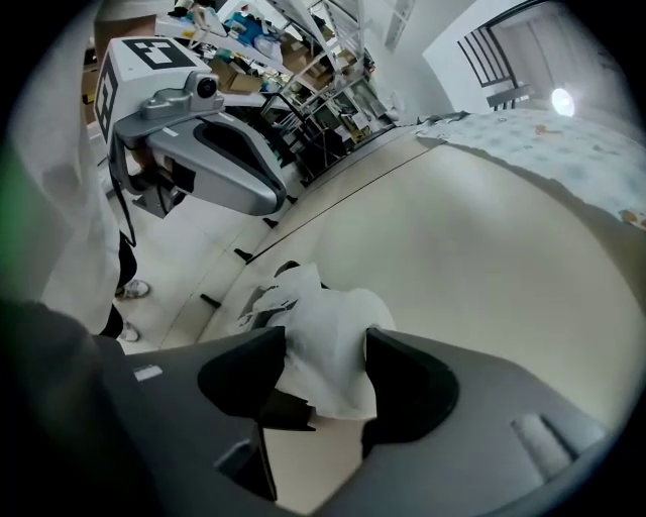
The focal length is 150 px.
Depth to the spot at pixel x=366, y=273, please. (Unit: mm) 238 mm
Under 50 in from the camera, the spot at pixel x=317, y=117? Nope
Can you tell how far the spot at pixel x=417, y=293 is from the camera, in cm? 15.7 cm
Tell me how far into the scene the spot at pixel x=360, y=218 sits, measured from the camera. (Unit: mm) 391 mm
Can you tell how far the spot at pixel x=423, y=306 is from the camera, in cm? 14.2 cm
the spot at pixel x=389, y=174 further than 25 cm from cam Yep
